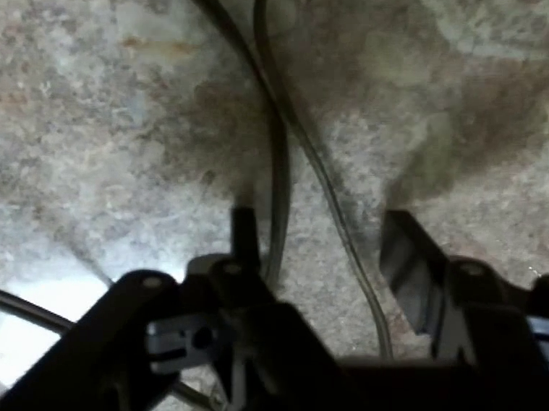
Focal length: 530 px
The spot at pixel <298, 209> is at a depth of 17.2 centimetres.
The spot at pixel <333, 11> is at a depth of 15.1 centimetres.
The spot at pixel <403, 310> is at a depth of 15.4 centimetres.
